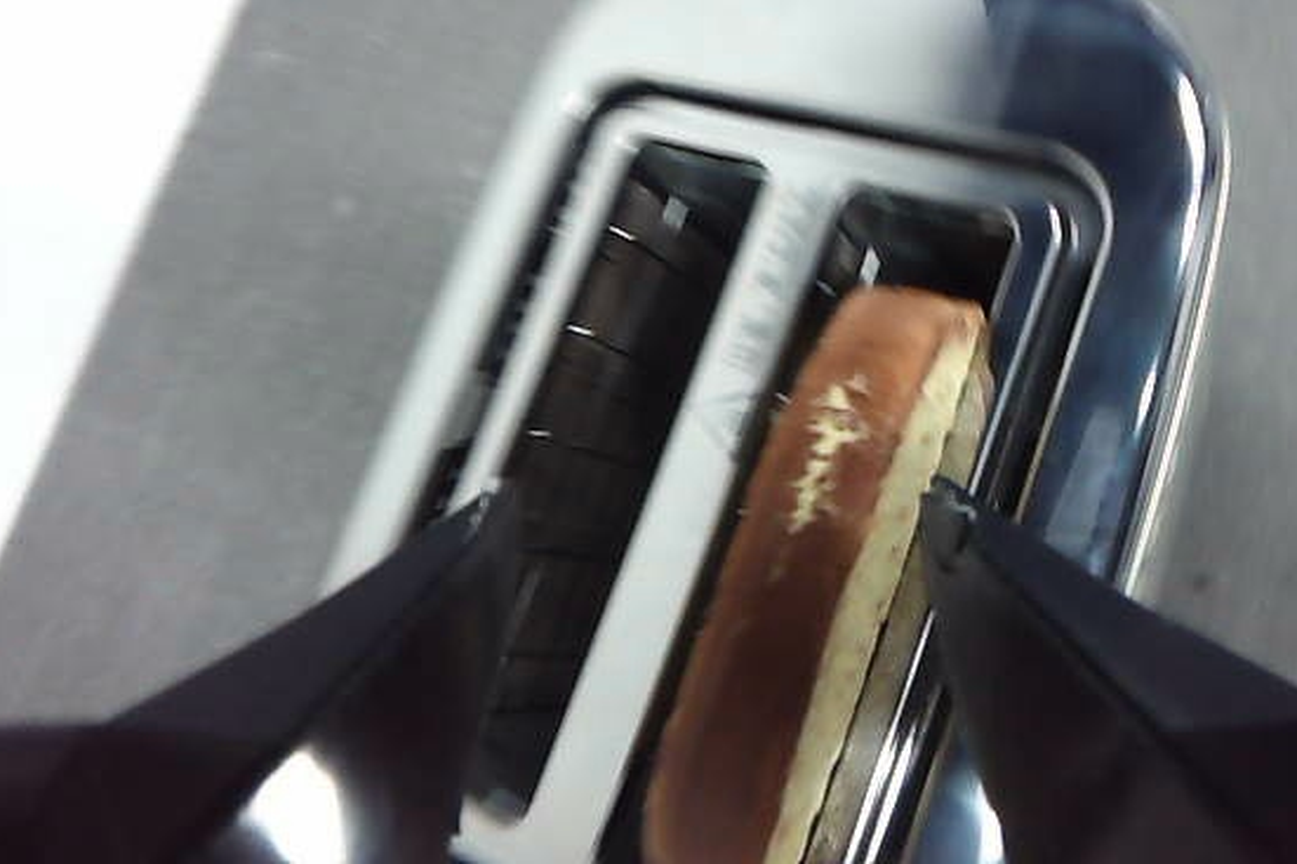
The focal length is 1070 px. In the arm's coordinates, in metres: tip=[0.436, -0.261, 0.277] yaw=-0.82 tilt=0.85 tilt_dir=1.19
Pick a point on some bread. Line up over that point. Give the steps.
Bread: at (888, 387)
Going straight down, the gripper lands at: (791, 544)
Offset right in the picture: about 0.014 m
Offset up in the picture: about 0.022 m
Picture right, in the arm's axes = (cos(yaw), sin(yaw)) = (cos(-0.82), sin(-0.82)) = (0.682, -0.731)
Picture up, in the arm's axes = (-sin(yaw), cos(yaw)) = (0.731, 0.682)
Move = offset right * picture right + offset up * picture up = 0.014 * (0.682, -0.731) + 0.022 * (0.731, 0.682) = (0.026, 0.005) m
Goal = tip + move = (0.436, -0.261) + (0.026, 0.005) = (0.462, -0.256) m
Length of the move = sqrt(0.026^2 + 0.005^2) = 0.026 m
Already lined up (within 0.02 m)? 0.026 >= 0.02, so no
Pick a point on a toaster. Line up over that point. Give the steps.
Toaster: at (775, 121)
Going straight down, the gripper lands at: (791, 544)
Offset right in the picture: about -0.017 m
Offset up in the picture: about 0.096 m
Picture right, in the arm's axes = (cos(yaw), sin(yaw)) = (cos(-0.82), sin(-0.82)) = (0.682, -0.731)
Picture up, in the arm's axes = (-sin(yaw), cos(yaw)) = (0.731, 0.682)
Move = offset right * picture right + offset up * picture up = -0.017 * (0.682, -0.731) + 0.096 * (0.731, 0.682) = (0.059, 0.078) m
Goal = tip + move = (0.436, -0.261) + (0.059, 0.078) = (0.495, -0.183) m
Length of the move = sqrt(0.059^2 + 0.078^2) = 0.098 m
Already lined up (within 0.02 m)? 0.098 >= 0.02, so no
